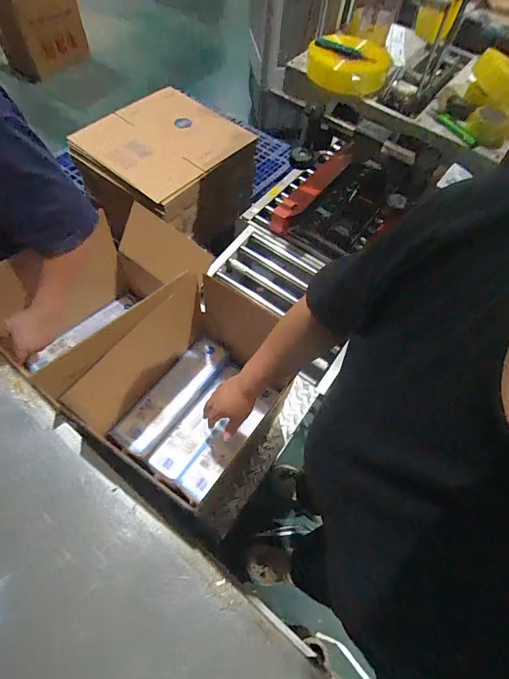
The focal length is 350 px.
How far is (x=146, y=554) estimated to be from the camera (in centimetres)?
53.7

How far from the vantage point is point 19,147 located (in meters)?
0.538

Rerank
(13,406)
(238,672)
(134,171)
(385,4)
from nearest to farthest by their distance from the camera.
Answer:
(238,672) → (13,406) → (385,4) → (134,171)

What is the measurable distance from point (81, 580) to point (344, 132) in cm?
123.4

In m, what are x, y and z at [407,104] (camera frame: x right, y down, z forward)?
(0.475, -0.729, 1.110)

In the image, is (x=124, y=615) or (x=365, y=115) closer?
(x=124, y=615)

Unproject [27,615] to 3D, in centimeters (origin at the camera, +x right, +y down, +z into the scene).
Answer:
(-32.9, 40.1, 48.4)

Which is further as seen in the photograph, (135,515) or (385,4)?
(385,4)

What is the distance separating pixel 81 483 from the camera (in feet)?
1.917

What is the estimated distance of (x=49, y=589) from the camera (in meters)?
0.505

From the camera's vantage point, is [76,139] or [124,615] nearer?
[124,615]

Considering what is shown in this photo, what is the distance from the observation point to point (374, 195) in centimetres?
144.0

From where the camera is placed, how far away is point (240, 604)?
1.683 feet

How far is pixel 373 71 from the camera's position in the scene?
101.0 cm

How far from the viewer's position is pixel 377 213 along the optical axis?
140.7 cm

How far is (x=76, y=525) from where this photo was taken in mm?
558

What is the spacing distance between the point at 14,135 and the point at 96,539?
0.641m

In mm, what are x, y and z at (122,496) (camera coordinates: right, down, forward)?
(-223, 265, 571)

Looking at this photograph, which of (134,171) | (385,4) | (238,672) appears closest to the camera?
(238,672)

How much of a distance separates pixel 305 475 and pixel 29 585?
966 mm

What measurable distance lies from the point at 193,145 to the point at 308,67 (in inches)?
22.27

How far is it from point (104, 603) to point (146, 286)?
0.721 metres

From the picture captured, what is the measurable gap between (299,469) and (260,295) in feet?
2.186
